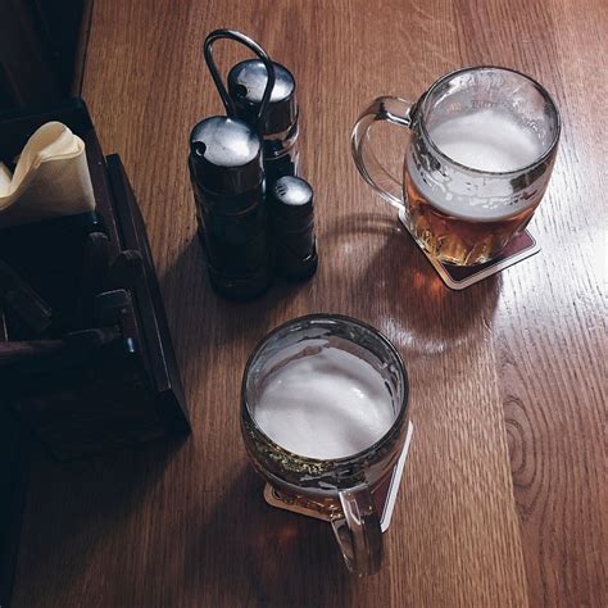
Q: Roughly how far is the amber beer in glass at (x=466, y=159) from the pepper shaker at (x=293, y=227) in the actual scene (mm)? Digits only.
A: 118
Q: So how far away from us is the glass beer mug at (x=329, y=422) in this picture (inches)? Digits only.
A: 29.9
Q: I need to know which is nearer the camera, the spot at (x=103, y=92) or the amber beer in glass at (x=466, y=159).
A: amber beer in glass at (x=466, y=159)
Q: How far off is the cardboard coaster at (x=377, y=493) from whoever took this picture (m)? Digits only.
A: 0.807
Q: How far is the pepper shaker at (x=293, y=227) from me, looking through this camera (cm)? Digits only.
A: 83.0
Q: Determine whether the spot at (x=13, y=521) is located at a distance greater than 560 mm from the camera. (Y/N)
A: Y
